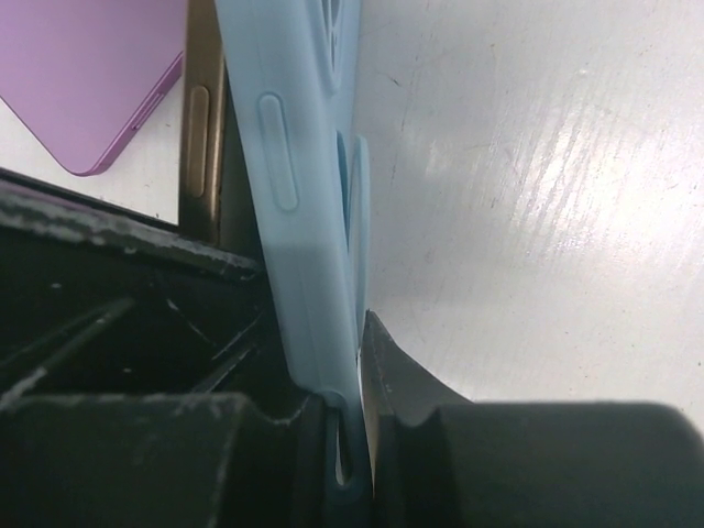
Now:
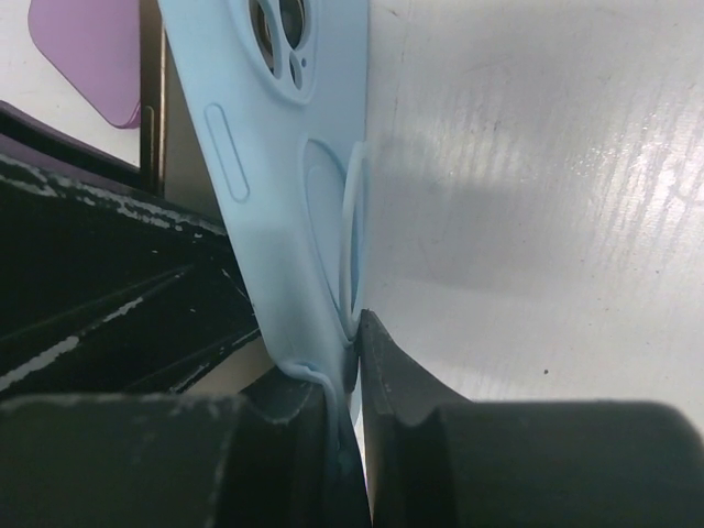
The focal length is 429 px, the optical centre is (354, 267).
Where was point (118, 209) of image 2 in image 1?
moved
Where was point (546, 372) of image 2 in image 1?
hidden
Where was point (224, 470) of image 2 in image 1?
on the gripper
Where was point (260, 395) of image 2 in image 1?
on the gripper
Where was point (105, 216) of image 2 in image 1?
moved
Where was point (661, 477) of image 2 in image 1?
on the gripper
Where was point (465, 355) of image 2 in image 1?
hidden
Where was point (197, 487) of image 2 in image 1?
on the gripper
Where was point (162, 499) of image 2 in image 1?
on the gripper
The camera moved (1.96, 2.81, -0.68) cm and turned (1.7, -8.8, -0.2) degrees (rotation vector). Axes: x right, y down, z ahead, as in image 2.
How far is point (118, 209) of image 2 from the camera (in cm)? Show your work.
In image 1: it moved, so can't triangulate
Estimated depth ≈ 7.7 cm
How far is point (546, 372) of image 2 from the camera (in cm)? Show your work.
In image 1: hidden, so can't triangulate
Estimated depth ≈ 14.7 cm
